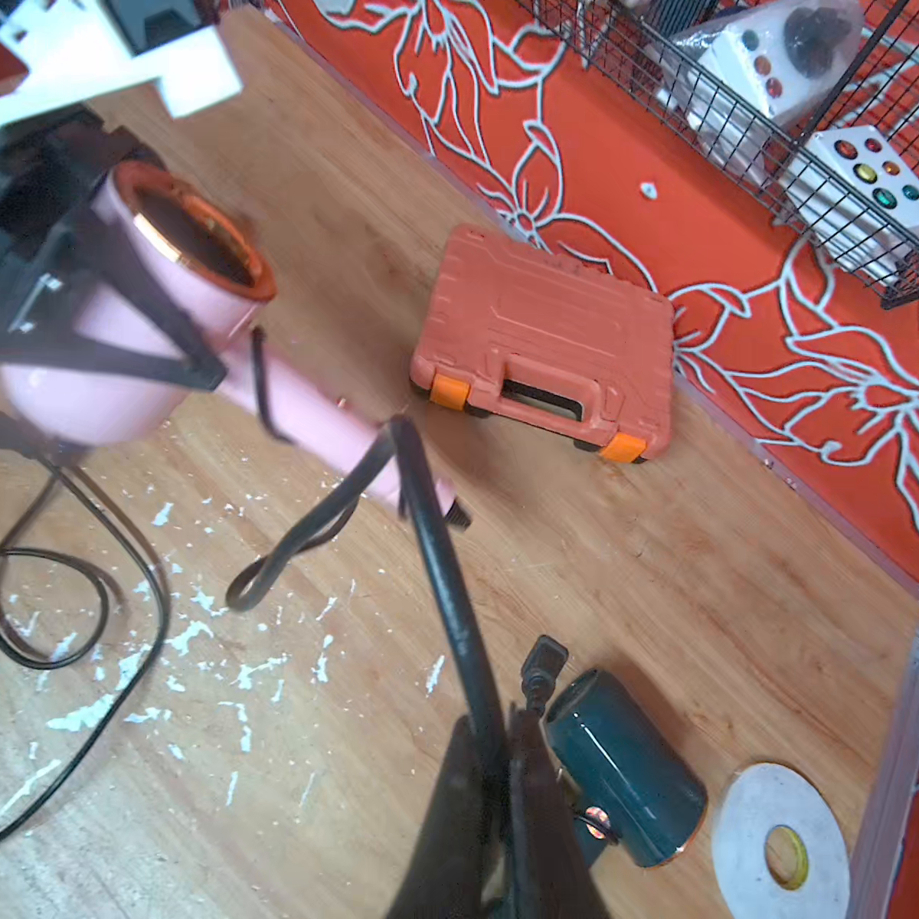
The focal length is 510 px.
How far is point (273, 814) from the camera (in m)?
0.365
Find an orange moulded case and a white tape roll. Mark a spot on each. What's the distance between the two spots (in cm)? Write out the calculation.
Orange moulded case: at (545, 342), depth ≈ 52.2 cm
White tape roll: at (770, 796), depth ≈ 44.9 cm
Difference across the image ≈ 42.7 cm
Depth difference = 52.2 − 44.9 = 7.3 cm
Total distance = √(difference across the image² + depth difference²) = √(42.7² + 7.3²) = 43.3 cm
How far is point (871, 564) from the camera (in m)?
0.587
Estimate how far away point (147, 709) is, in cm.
37.0
